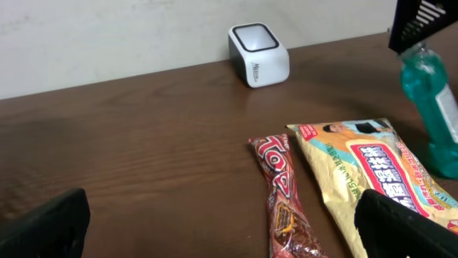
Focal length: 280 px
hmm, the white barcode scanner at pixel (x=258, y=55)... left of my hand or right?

right

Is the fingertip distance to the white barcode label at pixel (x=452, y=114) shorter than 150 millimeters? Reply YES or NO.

NO

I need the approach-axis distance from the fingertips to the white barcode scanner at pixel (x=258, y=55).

42.0 centimeters

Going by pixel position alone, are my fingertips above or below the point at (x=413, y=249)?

above

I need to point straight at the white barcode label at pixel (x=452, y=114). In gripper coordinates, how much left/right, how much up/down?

right by 23.3 centimeters / down by 5.6 centimeters

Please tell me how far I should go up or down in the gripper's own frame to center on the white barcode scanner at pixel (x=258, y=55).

down by 6.5 centimeters

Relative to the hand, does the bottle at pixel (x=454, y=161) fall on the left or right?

right

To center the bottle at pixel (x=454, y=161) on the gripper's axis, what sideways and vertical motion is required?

right by 24.9 centimeters / down by 10.9 centimeters

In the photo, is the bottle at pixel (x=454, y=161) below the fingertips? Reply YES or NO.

NO

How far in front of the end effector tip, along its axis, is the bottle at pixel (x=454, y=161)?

16.6 centimeters

